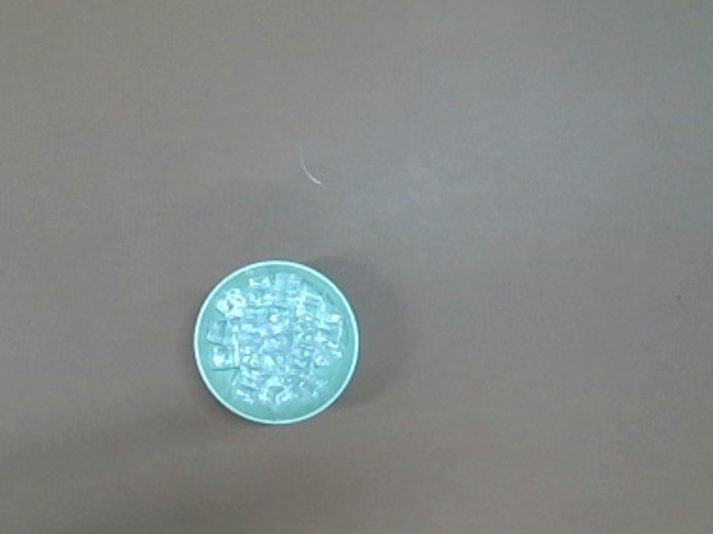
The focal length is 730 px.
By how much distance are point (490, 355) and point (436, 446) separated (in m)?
0.096

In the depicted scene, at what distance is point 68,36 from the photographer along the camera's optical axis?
0.636 m

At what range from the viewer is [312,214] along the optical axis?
640mm

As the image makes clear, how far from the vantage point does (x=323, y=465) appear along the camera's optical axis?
0.638 metres

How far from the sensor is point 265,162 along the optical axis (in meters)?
0.640

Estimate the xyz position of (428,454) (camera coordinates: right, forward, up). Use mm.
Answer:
(65, 641, -169)

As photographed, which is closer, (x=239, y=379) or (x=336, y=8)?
(x=239, y=379)

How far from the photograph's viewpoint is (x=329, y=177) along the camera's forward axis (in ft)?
2.103

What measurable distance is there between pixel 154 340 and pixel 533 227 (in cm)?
34.8

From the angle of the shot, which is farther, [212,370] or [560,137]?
[560,137]

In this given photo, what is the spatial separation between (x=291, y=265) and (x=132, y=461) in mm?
233

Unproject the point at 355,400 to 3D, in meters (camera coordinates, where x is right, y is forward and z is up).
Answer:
(-0.001, 0.640, -0.119)

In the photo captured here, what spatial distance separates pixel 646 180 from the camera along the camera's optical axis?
0.647 meters

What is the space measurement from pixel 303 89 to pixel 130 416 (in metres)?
0.326

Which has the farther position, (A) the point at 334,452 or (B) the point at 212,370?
(A) the point at 334,452

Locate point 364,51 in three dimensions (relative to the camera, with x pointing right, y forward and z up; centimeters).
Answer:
(0.7, 64.2, 18.4)

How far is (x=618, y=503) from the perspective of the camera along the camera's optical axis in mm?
644

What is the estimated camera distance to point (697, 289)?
2.125 ft

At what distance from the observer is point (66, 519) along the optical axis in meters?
0.632

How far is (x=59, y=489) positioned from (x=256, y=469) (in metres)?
0.179

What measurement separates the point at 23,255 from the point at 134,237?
0.099 meters
